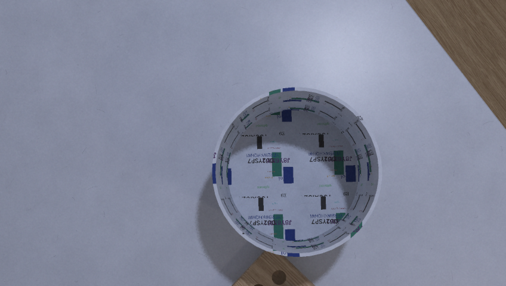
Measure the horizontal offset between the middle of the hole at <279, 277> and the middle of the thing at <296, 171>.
13.8 cm.
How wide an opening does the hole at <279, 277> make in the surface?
1.9 cm.
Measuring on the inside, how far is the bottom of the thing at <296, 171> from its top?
16.2 cm.
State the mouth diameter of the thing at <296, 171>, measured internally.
18.2 cm.
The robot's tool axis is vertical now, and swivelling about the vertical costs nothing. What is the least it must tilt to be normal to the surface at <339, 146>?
0 deg.
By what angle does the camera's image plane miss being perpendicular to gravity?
5 deg.
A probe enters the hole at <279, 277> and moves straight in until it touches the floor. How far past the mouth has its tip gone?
1.4 cm.
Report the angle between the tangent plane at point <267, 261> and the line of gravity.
90 deg.
